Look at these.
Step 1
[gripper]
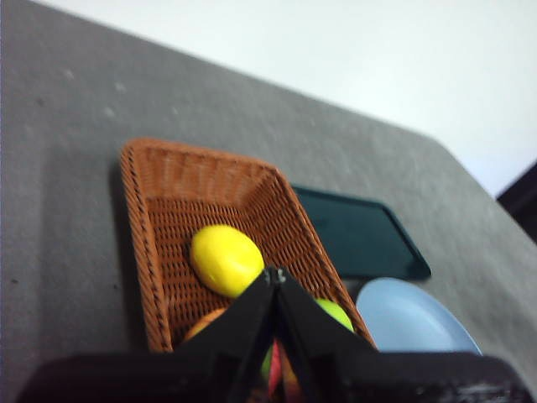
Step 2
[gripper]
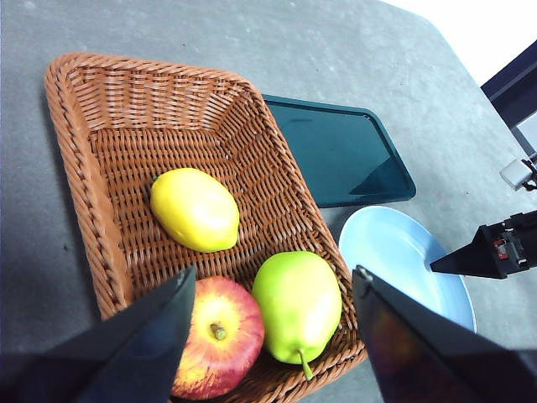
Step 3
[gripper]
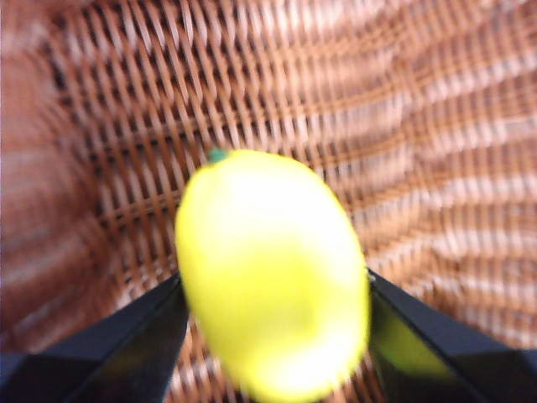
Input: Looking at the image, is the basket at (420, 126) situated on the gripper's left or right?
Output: Right for the basket at (420, 126).
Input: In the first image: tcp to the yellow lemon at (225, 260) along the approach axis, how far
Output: 18.7 cm ahead.
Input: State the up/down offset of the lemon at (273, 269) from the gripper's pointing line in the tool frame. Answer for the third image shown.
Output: Shift 2.2 cm up to line up.
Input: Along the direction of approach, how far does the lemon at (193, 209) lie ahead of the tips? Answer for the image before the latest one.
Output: Roughly 16.0 cm ahead of the tips.
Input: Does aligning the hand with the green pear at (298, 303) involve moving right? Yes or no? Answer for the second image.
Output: Yes
